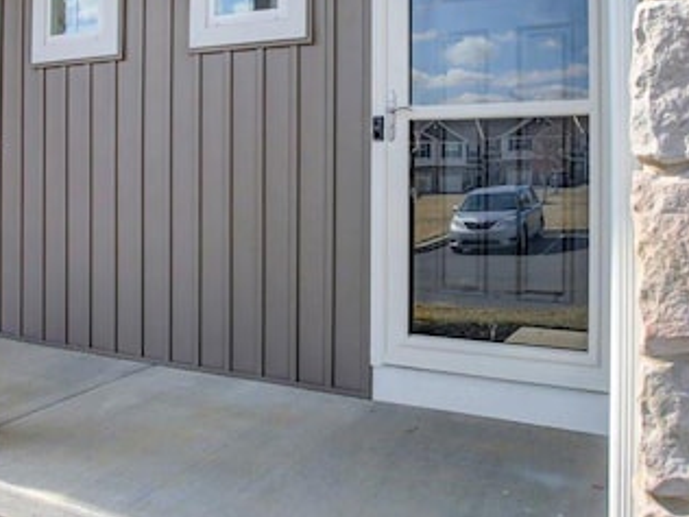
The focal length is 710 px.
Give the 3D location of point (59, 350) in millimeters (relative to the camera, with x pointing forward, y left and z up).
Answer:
(3606, 1432, -452)

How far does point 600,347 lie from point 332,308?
1034mm

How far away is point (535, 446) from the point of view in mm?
2465

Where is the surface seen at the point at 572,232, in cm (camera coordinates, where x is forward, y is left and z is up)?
(258, -81, 10)

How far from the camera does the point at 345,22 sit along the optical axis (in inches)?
111

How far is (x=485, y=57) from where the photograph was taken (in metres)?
2.63

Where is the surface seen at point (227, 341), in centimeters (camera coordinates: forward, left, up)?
(321, 52, -36)

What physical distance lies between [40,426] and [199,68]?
1625mm

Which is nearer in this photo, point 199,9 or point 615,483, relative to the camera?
point 615,483

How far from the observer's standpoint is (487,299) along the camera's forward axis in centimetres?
273

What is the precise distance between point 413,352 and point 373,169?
0.73 metres

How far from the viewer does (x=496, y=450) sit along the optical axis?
2431 mm

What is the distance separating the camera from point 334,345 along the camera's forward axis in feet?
9.76

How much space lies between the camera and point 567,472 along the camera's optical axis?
2.26 meters

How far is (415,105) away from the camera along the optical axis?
9.03 feet

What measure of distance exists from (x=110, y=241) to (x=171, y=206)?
1.34 ft

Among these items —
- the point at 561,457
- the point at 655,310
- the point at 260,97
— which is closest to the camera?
the point at 655,310

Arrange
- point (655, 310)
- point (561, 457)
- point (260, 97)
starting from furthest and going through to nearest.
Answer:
point (260, 97) → point (561, 457) → point (655, 310)

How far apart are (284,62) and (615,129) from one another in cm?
197

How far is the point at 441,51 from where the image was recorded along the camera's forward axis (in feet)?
8.87

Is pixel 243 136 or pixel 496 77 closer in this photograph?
pixel 496 77

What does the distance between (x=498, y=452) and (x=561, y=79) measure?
51.2 inches

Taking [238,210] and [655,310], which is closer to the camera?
[655,310]
